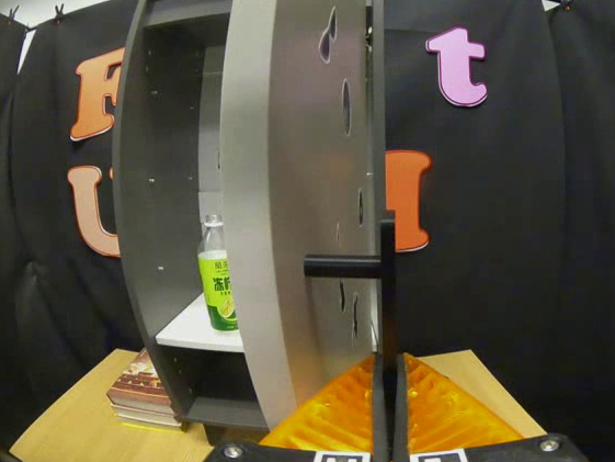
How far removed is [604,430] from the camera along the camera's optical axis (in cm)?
26.6

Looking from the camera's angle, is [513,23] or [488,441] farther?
[513,23]

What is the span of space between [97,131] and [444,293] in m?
0.496

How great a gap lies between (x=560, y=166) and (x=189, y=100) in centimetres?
42.8

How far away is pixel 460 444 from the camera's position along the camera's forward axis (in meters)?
0.064

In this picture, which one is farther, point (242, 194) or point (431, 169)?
point (431, 169)

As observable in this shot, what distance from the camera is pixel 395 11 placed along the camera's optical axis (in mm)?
344

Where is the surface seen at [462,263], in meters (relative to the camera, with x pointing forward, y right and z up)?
(0.390, 0.182, -0.048)

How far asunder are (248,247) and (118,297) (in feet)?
1.425

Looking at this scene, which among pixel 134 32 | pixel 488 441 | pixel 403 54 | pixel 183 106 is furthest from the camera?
pixel 403 54

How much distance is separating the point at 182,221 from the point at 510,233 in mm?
361

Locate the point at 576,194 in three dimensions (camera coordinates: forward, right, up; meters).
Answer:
(0.346, 0.334, 0.045)

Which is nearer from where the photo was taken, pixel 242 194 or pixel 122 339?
pixel 242 194

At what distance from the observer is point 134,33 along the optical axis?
0.584 ft

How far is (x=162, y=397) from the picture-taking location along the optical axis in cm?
26.2

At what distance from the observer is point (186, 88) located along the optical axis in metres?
0.254

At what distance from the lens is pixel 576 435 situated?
319 mm

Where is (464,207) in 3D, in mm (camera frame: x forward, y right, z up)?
(378, 181, 29)

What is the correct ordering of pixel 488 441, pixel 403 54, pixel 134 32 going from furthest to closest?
1. pixel 403 54
2. pixel 134 32
3. pixel 488 441

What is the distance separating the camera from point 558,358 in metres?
0.376

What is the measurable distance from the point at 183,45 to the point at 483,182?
35.5cm

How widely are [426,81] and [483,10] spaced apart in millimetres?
157

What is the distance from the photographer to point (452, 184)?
375mm
